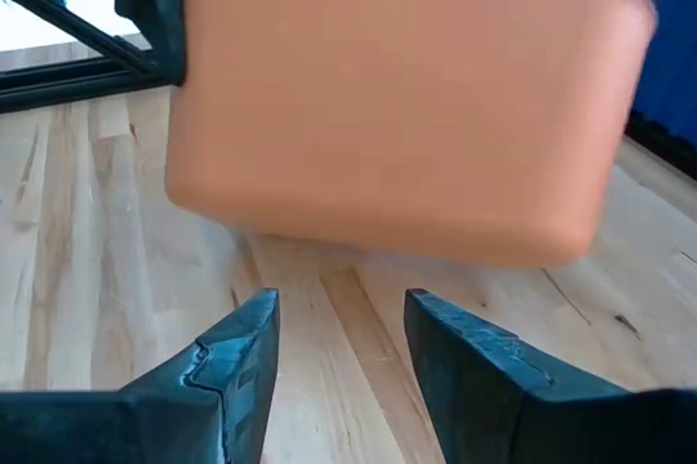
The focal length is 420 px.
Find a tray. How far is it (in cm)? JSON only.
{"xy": [403, 129], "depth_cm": 20.0}
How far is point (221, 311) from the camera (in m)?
0.32
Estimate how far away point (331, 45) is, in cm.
19.8
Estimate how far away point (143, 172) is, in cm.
43.1
